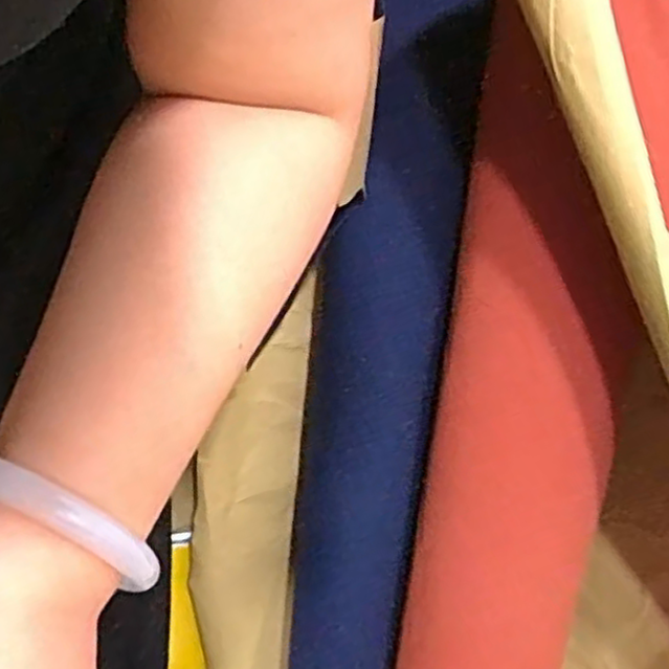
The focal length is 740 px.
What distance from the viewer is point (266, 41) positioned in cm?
26.9

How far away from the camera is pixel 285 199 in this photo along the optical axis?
29.3cm

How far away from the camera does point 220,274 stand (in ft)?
0.910

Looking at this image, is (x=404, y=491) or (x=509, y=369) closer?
(x=509, y=369)

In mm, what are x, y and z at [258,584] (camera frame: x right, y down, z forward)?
(-96, 308, 929)

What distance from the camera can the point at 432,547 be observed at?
0.718m

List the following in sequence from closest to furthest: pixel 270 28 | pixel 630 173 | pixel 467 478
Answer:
pixel 270 28
pixel 630 173
pixel 467 478

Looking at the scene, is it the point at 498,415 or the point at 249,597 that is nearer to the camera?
the point at 498,415

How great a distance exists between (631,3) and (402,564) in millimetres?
534

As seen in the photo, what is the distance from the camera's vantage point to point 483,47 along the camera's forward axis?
600 millimetres

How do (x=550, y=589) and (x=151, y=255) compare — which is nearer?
(x=151, y=255)

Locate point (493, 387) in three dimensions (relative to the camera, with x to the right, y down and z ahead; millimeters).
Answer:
(135, 44, 645)

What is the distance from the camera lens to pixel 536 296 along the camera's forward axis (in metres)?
0.591

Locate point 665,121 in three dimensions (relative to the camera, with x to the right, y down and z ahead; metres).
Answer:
(0.222, -0.144, 0.504)

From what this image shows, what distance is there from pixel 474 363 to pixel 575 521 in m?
0.153

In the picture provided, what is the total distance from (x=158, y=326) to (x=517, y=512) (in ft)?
1.585

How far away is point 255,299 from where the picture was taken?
292 mm

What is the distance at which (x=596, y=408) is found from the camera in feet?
2.083

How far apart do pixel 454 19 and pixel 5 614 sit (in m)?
0.558

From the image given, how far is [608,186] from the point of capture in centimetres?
45.1

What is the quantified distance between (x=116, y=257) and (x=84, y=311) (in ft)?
0.077

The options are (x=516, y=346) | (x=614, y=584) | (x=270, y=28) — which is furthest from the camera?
(x=614, y=584)

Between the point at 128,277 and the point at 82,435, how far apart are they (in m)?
0.059
